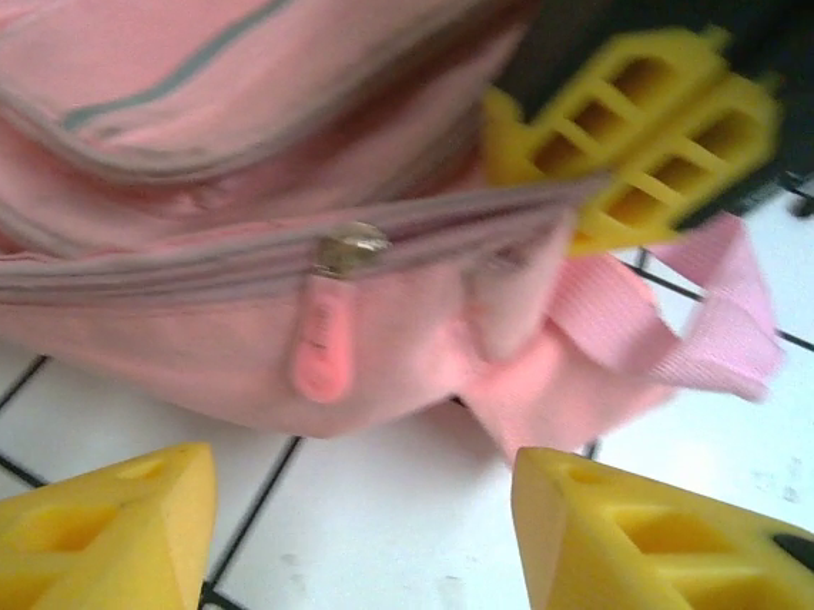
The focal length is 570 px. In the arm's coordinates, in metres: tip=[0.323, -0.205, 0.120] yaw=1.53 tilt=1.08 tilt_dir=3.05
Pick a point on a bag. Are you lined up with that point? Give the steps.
Bag: pixel (220, 204)
Spot straight below the gripper: (334, 572)
Gap right in the image ~ -0.040 m
Gap up in the image ~ 0.089 m
Image right, in the arm's axes = (cos(yaw), sin(yaw)) = (cos(1.53), sin(1.53)) = (0.041, 0.999)
Image up, in the arm's axes = (-sin(yaw), cos(yaw)) = (-0.999, 0.041)
Move = gap right * image right + gap up * image up = -0.040 * (0.041, 0.999) + 0.089 * (-0.999, 0.041) = (-0.091, -0.036) m
New position = tip + move = (0.323, -0.205) + (-0.091, -0.036) = (0.232, -0.241) m
Length of the move = sqrt((-0.091)**2 + (-0.036)**2) = 0.098 m
Lined up (within 0.02 m)? 0.098 >= 0.02, so no
